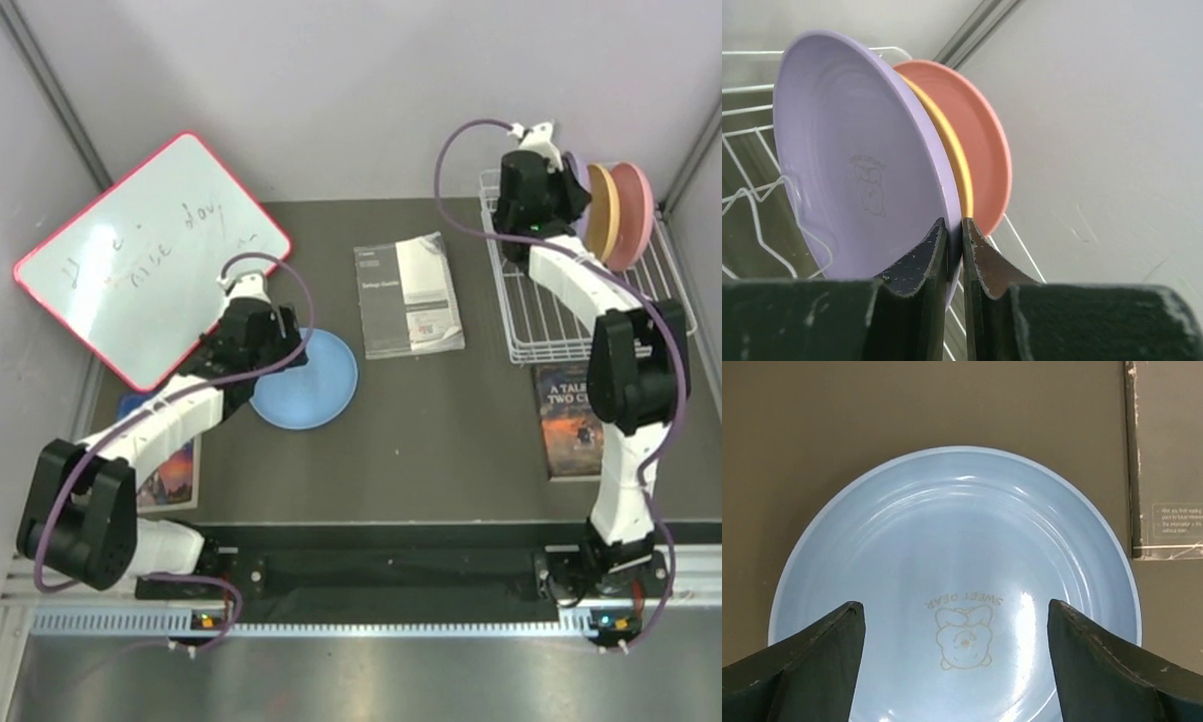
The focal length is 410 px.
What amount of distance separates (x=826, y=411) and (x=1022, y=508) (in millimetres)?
121

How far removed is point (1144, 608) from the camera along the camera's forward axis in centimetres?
26.5

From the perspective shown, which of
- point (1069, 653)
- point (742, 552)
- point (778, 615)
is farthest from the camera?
point (742, 552)

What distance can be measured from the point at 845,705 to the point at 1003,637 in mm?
127

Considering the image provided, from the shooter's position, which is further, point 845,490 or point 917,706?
point 917,706

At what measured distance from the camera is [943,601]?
23.0 cm

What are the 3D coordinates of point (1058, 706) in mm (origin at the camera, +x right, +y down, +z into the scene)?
(56, 96, 237)

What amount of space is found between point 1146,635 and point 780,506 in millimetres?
235

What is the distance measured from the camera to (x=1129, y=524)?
265mm

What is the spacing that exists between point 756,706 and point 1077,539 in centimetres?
19.7

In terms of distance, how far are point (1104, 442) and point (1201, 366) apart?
85 mm

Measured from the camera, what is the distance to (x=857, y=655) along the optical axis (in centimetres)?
14.0

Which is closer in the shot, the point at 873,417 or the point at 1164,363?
the point at 873,417

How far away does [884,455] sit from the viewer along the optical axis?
0.233m

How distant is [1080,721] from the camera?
4.29 inches

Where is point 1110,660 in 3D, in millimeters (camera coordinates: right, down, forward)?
(33, 26, 90)

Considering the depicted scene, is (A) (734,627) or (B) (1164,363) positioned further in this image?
(B) (1164,363)

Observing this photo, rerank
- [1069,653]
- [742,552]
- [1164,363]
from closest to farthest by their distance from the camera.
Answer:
[1069,653]
[742,552]
[1164,363]

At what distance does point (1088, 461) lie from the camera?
261mm

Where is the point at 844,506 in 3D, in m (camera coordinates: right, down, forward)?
(-0.059, -0.017, 0.204)

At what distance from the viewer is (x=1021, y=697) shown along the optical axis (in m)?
0.235

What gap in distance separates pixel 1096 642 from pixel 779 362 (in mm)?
217

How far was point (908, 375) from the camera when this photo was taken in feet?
0.782
